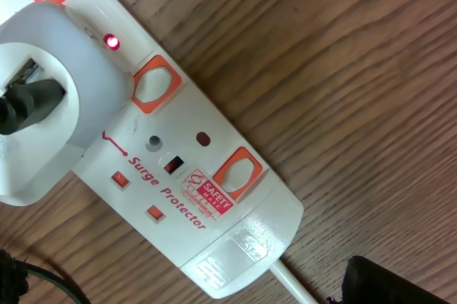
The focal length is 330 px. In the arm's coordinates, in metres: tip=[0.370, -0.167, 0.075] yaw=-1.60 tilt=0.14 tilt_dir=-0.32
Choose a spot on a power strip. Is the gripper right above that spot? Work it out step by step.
Power strip: at (174, 168)
Going straight down, the gripper lands at: (179, 192)
Offset right in the picture ≈ -0.002 m
Offset up in the picture ≈ 0.011 m
Picture right, in the arm's axes = (cos(yaw), sin(yaw)) = (cos(-1.60), sin(-1.60)) = (-0.029, -1.000)
Picture up, in the arm's axes = (-sin(yaw), cos(yaw)) = (1.000, -0.029)
Move = offset right · picture right + offset up · picture up = -0.002 · (-0.029, -1.000) + 0.011 · (1.000, -0.029) = (0.011, 0.002) m
Target = tip + move = (0.370, -0.167) + (0.011, 0.002) = (0.381, -0.165) m
Length of the move = √(0.011² + 0.002²) = 0.011 m
Lined up (within 0.02 m)? 0.011 < 0.02, so yes
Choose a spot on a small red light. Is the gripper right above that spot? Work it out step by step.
Small red light: at (112, 41)
Going straight down, the gripper lands at: (179, 192)
Offset right in the picture ≈ -0.027 m
Offset up in the picture ≈ 0.064 m
Picture right, in the arm's axes = (cos(yaw), sin(yaw)) = (cos(-1.60), sin(-1.60)) = (-0.029, -1.000)
Picture up, in the arm's axes = (-sin(yaw), cos(yaw)) = (1.000, -0.029)
Move = offset right · picture right + offset up · picture up = -0.027 · (-0.029, -1.000) + 0.064 · (1.000, -0.029) = (0.065, 0.025) m
Target = tip + move = (0.370, -0.167) + (0.065, 0.025) = (0.435, -0.142) m
Length of the move = √(0.065² + 0.025²) = 0.070 m
Lined up (within 0.02 m)? 0.070 ≥ 0.02, so no
